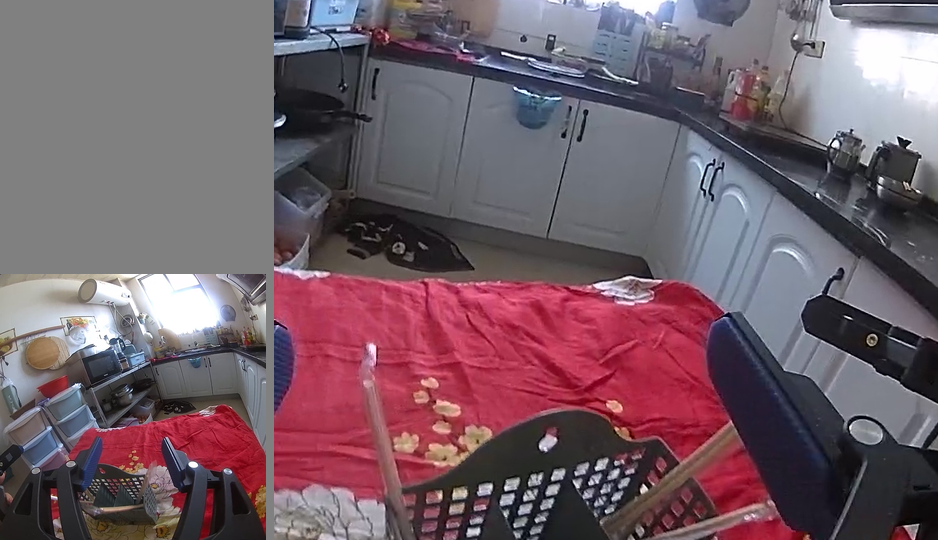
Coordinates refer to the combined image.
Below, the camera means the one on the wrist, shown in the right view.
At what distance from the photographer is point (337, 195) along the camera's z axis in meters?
1.596

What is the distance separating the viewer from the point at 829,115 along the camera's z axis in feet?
6.065

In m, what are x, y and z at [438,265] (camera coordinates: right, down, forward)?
(-0.615, -0.010, 1.800)

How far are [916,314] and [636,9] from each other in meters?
2.074

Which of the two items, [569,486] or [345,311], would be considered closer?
[569,486]

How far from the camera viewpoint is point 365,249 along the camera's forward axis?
1.730 meters

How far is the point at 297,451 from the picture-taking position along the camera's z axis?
0.324m

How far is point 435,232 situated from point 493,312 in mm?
1542

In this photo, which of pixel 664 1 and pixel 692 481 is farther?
pixel 664 1

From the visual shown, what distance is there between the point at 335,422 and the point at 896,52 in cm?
185.1

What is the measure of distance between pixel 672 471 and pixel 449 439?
199mm

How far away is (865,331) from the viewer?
0.652 ft

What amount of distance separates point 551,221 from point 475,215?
0.311 m

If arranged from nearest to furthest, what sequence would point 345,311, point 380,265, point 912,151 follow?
point 345,311 < point 912,151 < point 380,265

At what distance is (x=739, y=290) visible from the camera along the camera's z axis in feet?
4.300

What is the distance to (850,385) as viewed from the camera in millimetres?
816

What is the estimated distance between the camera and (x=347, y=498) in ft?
1.010

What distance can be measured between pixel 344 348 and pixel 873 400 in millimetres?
782

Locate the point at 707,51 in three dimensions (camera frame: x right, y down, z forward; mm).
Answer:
(540, -1032, 2294)

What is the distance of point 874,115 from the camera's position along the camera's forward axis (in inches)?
62.04

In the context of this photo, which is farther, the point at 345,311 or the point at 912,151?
the point at 912,151

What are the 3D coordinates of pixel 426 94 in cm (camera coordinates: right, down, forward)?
(-66.6, -65.8, 174.0)

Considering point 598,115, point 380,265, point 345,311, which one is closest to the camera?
point 345,311
